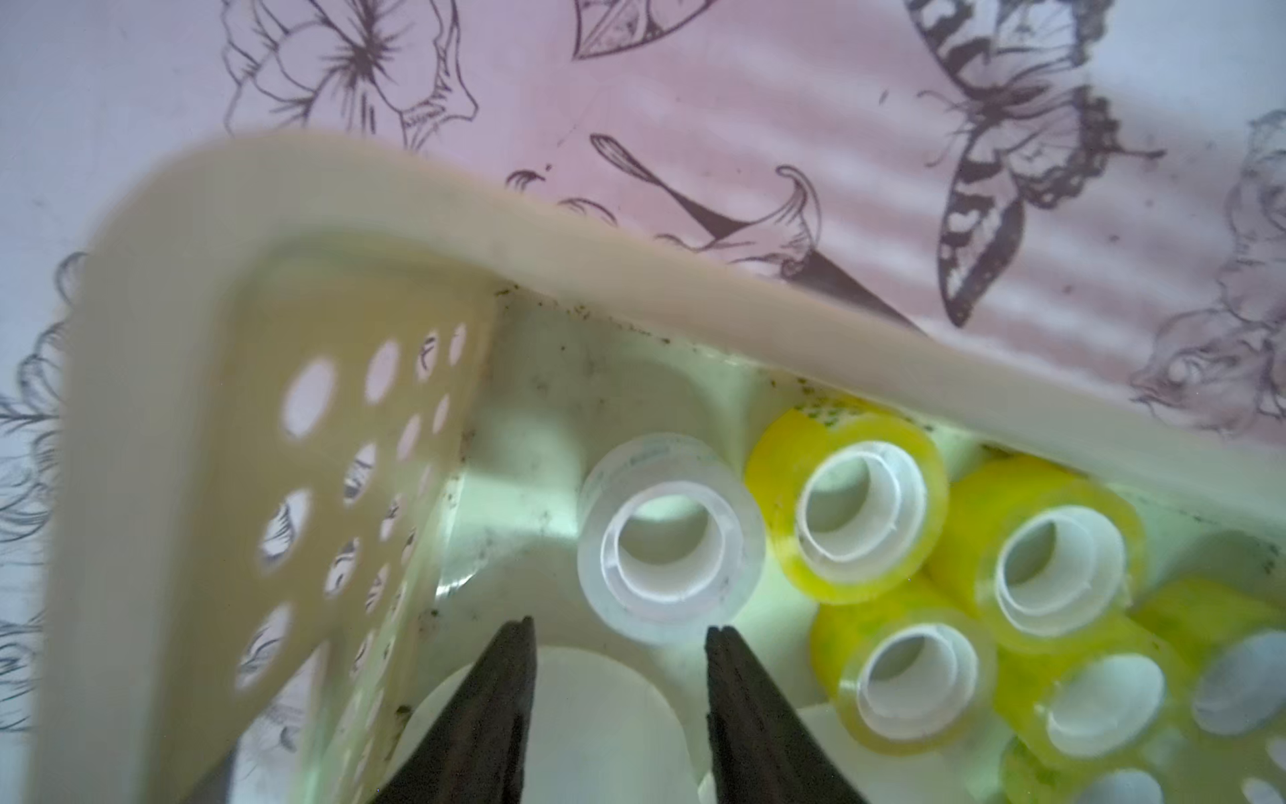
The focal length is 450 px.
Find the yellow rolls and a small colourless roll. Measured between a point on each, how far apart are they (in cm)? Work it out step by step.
Yellow rolls: at (771, 480), depth ≈ 11.6 cm
Small colourless roll: at (668, 618), depth ≈ 12.8 cm
Gap across the image ≈ 4.6 cm
Depth gap = 12.8 - 11.6 = 1.2 cm
Straight-line distance = sqrt(gap across the image^2 + depth gap^2) = sqrt(4.6^2 + 1.2^2) = 4.8 cm
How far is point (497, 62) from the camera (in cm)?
10.2
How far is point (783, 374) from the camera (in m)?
0.122
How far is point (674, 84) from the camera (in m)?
0.106
